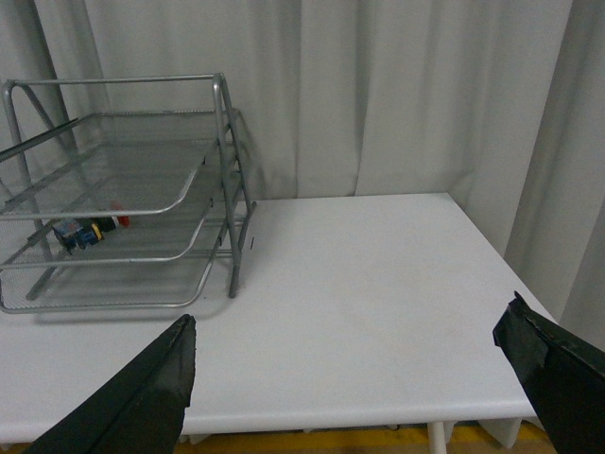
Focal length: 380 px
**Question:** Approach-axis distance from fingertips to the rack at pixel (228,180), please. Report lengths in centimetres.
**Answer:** 40.5 cm

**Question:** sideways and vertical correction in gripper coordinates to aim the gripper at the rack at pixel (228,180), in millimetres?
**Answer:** left: 112 mm; down: 128 mm

